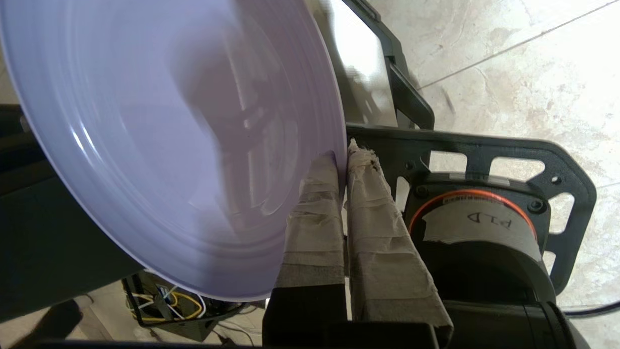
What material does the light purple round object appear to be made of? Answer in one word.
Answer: Plastic
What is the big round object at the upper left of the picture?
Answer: It is a shiny, light purple plate or shallow dish.
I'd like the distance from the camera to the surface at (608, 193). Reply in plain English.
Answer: 60.5 cm or so.
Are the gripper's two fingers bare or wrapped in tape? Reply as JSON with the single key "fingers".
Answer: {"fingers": "wrapped in tape"}
